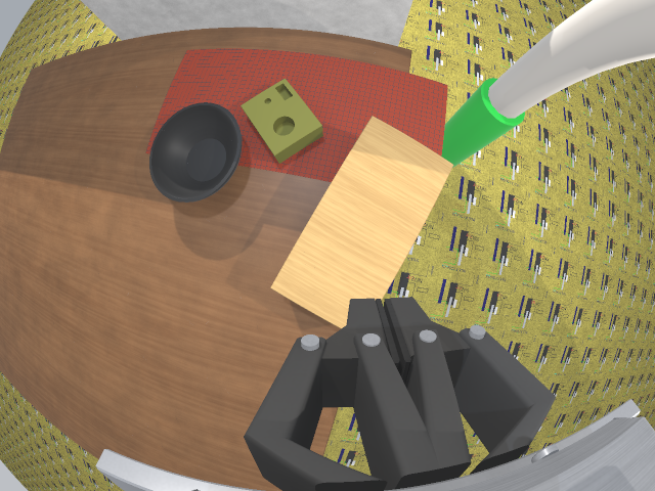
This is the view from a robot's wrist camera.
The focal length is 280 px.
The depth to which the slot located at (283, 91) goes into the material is 0.6 in.
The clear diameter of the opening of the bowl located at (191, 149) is 5.2 in.
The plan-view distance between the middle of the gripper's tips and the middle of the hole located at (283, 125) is 7.8 in.
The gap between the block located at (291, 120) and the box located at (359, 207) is 2.1 in.
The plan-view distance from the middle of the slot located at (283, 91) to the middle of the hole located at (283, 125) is 2.1 in.
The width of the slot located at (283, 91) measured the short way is 0.5 in.
